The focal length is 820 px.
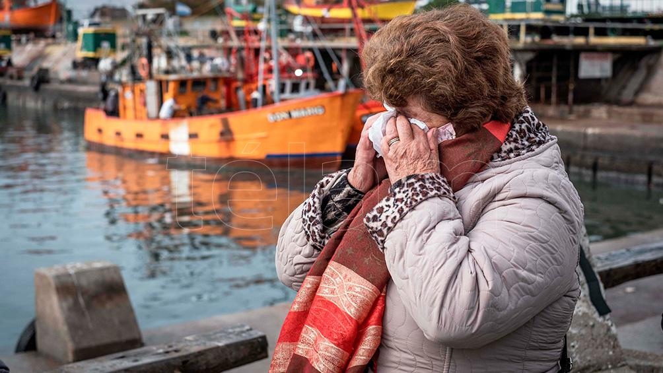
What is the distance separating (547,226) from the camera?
1.69 meters

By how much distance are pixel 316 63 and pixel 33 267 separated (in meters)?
22.8

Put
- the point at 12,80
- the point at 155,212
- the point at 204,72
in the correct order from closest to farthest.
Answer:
the point at 155,212, the point at 204,72, the point at 12,80

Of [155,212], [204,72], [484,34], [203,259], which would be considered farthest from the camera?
[204,72]

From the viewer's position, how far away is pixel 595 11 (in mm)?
24469

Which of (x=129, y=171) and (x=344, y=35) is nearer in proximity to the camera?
(x=129, y=171)

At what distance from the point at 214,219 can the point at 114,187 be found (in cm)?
498

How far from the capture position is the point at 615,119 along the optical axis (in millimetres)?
19531

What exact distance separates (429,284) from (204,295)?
792 centimetres

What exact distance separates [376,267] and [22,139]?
28710 millimetres

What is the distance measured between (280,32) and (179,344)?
1178 inches

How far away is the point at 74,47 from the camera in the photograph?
175ft

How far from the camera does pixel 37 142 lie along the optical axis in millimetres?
27344

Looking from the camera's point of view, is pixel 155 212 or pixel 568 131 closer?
pixel 155 212

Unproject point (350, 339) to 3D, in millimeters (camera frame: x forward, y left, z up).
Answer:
(1802, -43, -333)

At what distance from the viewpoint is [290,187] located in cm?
1912

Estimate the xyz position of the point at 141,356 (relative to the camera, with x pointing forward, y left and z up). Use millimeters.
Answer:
(3738, 861, -770)

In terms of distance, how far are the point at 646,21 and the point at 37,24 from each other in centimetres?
5170

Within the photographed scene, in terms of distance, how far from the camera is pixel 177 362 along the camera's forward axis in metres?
3.79

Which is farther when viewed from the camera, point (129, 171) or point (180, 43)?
point (180, 43)

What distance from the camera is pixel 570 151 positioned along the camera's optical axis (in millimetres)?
18375

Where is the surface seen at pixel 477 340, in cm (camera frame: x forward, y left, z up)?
(167, -30, -31)

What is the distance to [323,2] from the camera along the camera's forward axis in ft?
107
